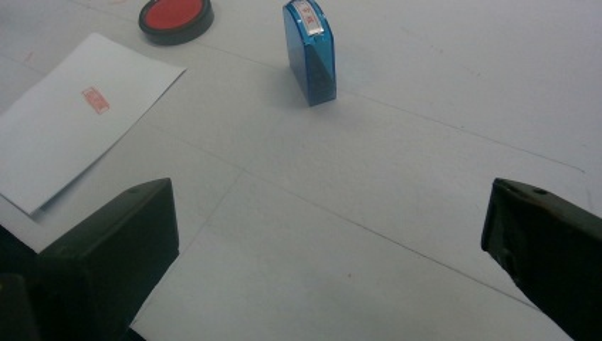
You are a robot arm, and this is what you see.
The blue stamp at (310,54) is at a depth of 19.1 cm.
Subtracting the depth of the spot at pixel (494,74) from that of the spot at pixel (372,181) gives -3.5 cm.
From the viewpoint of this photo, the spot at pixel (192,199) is 19.8 cm away.
